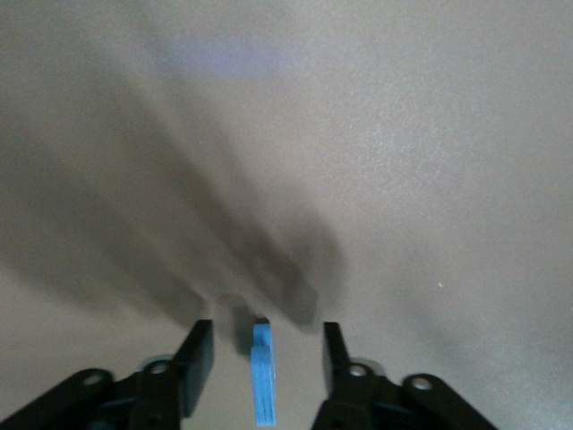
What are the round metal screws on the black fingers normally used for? They are normally used to fasten parts together.
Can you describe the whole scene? Two black gripper fingers reach in from the bottom of the view over a plain greyish surface. A narrow blue object with a dark tip lies between them. Soft dark shadows stretch across the surface towards the upper left.
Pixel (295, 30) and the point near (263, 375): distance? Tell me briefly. Roughly 13.2cm in a straight line.
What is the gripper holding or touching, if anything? It doesn't appear to be holding anything, as there are gaps between its open fingers and the object between them.
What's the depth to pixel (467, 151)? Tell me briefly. 13.9cm.
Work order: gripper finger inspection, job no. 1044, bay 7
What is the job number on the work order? Job no. 1044
